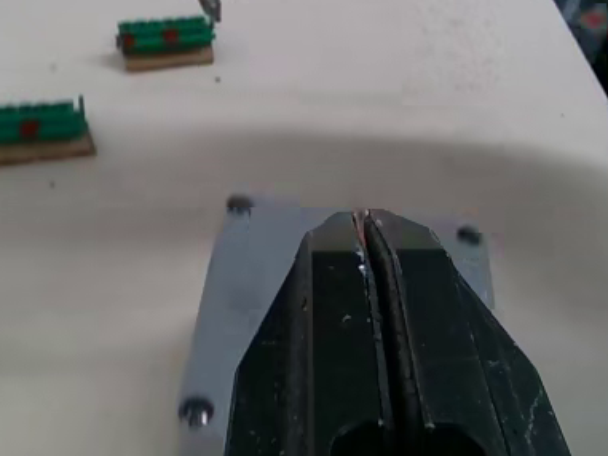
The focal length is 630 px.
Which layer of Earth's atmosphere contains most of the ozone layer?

The stratosphere

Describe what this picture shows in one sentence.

A dark gripper hovers over a grey plate with bolts at its corners on a pale surface, with two green parts on brown bases off to the left.

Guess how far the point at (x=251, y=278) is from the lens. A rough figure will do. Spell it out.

One hundred seventy-nine millimetres.

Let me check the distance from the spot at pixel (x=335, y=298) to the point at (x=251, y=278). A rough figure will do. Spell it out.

One hundred eleven millimetres.

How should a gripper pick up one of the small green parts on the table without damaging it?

Gently, by its sides

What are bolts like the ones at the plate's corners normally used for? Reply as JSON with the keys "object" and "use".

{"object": "bolt", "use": "fastening parts together"}

